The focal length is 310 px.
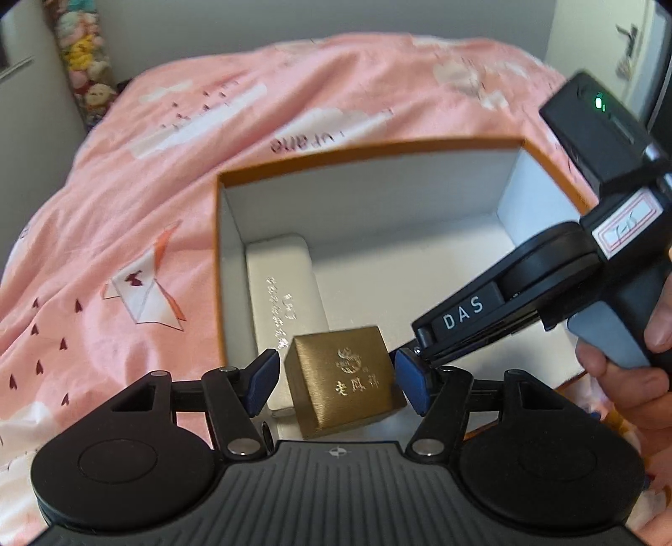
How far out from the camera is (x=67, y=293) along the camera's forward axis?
0.778ft

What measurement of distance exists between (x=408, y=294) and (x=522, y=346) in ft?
0.402

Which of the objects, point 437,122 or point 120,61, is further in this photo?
point 120,61

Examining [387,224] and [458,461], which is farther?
[387,224]

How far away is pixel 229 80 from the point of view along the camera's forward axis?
538mm

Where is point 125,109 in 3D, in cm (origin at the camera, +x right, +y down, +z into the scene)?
(-48.3, -39.2, 51.5)

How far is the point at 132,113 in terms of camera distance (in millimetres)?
508

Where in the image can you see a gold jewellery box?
[345, 378]

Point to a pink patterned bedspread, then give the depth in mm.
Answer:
(168, 168), 310 mm

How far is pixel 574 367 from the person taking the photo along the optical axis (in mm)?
233

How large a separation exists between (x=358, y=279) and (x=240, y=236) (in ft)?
0.377

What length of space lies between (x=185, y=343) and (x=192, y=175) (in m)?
0.197

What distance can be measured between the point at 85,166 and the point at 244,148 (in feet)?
1.165

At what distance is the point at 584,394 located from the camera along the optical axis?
0.224 m

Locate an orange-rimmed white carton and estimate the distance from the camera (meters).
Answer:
(370, 156), 0.235 meters

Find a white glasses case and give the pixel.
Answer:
(286, 286)

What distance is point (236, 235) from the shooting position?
0.248 metres

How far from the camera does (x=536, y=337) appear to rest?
0.255 meters

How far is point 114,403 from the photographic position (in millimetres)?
67

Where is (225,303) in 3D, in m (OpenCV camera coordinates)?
(-0.061, 0.012, 0.166)

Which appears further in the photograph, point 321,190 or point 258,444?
point 321,190
